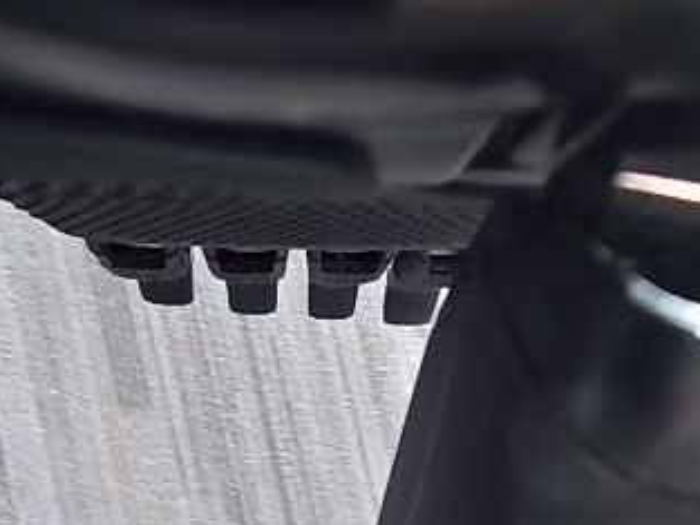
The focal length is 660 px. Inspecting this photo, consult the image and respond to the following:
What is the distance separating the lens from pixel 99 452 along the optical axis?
53.5 centimetres

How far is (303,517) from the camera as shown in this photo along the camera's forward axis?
1.969 ft

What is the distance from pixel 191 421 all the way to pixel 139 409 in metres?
0.047

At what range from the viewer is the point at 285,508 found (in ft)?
1.953

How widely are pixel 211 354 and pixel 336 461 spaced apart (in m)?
0.163

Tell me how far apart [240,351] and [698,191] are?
59.3 centimetres

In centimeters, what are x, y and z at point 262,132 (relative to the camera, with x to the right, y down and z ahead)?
(-0.7, -1.0, 5.7)

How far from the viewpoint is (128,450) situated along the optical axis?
21.54 inches

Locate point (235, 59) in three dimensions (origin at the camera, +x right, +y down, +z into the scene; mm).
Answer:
(-9, -15, 53)

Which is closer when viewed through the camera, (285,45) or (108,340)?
(285,45)

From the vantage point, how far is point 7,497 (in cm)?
49.3

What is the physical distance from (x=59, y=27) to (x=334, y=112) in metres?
0.022

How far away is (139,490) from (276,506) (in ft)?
0.420

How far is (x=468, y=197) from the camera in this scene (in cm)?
6.0

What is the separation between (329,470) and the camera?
627 millimetres

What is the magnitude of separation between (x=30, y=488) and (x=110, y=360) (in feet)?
0.410

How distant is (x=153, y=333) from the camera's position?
589 millimetres

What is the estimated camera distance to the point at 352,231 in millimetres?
79

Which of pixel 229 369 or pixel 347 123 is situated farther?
pixel 229 369

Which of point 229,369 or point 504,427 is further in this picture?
point 229,369

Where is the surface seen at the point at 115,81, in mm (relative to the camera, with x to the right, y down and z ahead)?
(-19, -14, 57)
